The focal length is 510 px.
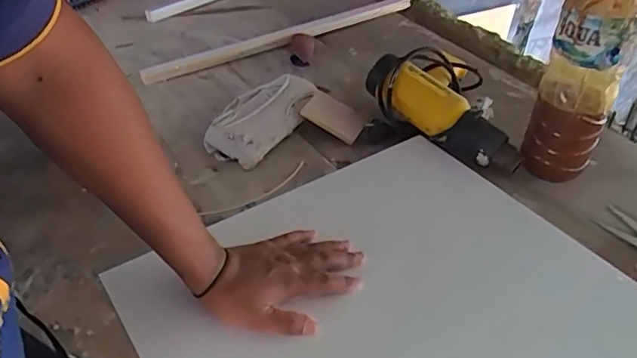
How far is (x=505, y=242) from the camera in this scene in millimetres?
636

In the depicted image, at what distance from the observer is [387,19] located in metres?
1.01

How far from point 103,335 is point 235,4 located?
981mm

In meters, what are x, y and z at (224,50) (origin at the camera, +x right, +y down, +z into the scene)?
(-0.177, -0.241, 0.952)

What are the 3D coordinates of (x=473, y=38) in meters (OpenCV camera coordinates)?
(0.476, -0.432, 1.553)

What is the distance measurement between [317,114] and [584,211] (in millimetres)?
384

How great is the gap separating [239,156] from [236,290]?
257 mm

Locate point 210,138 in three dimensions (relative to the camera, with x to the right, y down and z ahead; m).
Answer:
(-0.147, -0.055, 0.693)

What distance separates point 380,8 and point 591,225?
0.66m

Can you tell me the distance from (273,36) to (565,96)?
561 mm

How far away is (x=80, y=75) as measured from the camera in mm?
344

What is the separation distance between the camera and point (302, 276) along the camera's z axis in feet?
1.61

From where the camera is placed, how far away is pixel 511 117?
0.82m

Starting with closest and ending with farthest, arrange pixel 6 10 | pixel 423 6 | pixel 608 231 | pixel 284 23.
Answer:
1. pixel 6 10
2. pixel 608 231
3. pixel 284 23
4. pixel 423 6

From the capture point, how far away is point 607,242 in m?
0.61

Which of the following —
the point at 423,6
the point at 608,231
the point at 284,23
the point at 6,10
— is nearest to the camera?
the point at 6,10

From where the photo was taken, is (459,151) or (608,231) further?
(459,151)

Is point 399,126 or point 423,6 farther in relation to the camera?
point 423,6

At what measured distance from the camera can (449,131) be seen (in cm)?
69.9

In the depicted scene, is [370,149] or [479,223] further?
[370,149]

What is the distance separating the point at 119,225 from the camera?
5.401ft

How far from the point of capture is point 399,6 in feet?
3.65

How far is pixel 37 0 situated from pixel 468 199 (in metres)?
0.54
